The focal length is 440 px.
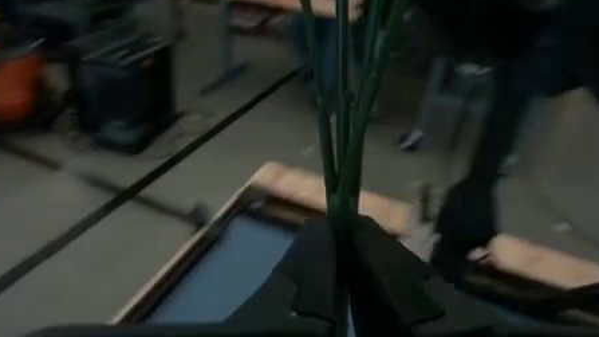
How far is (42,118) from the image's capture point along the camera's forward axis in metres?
2.624

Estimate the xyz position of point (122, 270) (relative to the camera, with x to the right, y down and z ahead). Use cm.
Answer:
(-72.0, 41.5, 177.8)

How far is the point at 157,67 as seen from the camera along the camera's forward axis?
2481 mm

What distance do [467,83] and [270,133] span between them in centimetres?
143.4

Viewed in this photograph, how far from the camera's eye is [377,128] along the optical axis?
3.028 metres

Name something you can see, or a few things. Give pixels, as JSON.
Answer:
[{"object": "green stems", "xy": [342, 95]}]

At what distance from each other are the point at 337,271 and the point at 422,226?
29.12 inches

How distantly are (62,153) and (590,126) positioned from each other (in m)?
3.845

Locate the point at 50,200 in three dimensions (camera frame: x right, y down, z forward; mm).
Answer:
(-1201, 155, 2101)

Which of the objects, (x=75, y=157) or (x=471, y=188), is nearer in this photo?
(x=471, y=188)

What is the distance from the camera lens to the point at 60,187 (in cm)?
219.1

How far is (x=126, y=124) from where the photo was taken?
8.165 feet

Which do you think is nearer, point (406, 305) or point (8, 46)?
point (406, 305)

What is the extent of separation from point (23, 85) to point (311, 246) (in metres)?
2.942

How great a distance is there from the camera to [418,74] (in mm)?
3920

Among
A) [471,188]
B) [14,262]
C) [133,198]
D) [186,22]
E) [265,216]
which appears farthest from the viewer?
[186,22]

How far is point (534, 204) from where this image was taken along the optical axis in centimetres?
246.4

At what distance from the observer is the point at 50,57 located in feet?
8.953
